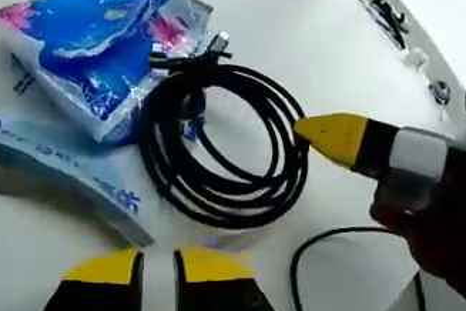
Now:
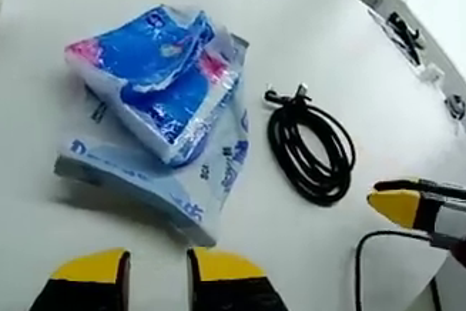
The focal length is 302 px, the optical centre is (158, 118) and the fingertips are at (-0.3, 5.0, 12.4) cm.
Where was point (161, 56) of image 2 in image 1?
[105, 20]
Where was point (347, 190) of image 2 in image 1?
[302, 183]
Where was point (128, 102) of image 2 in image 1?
[51, 69]
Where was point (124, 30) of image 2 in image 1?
out of view
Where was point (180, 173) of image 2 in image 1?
[115, 154]
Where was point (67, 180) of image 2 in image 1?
out of view
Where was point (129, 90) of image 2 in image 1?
[49, 55]
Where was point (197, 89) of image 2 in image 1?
[144, 57]
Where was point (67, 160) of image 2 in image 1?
out of view
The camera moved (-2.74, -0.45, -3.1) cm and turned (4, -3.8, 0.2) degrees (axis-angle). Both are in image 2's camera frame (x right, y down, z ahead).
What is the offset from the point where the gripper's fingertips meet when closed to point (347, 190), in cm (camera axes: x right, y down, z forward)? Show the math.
In image 1: (302, 183)
Lens distortion: too large to triangulate
Estimated depth ≈ 25.3 cm
Right of the camera ≈ 18.8 cm
Down from the camera ≈ 7.2 cm
Offset = (right, down, depth) - fingertips = (18.8, 7.2, 25.3) - (-0.3, 5.0, 12.4) = (19.1, 2.2, 12.9) cm
Between the fingers? no
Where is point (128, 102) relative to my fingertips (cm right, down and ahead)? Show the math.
In image 1: (51, 69)
Lens distortion: too large to triangulate
Estimated depth ≈ 18.4 cm
Right of the camera = (x - centre x) * depth / focal length = (128 - 158) * 18.4 / 302 = -1.8 cm
Down from the camera = (y - centre y) * depth / focal length = (102 - 118) * 18.4 / 302 = -1.0 cm
Offset = (right, down, depth) - fingertips = (-1.8, -1.0, 18.4) - (-0.3, 5.0, 12.4) = (-1.5, -6.0, 6.0) cm
Between the fingers? no
